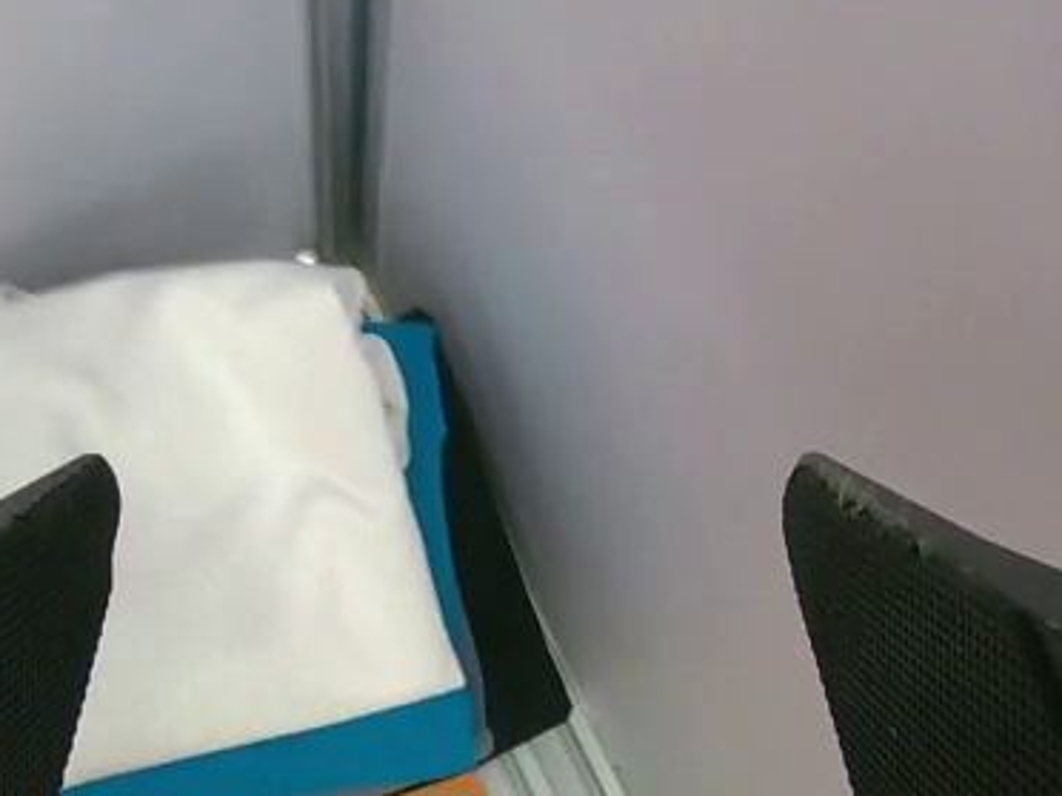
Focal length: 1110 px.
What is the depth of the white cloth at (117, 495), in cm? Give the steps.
True size ≈ 18.8 cm
Edge pixels: (69, 289), (179, 758)
Size in the image = √((179 − 69)² + (758 − 289)²) = 482 px
Depth = focal length × true size / size in the image = 1110 × 18.8 / 482 = 43.3 cm
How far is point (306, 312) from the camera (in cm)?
41.4
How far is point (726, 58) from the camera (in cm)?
26.2
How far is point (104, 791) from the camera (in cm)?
40.0
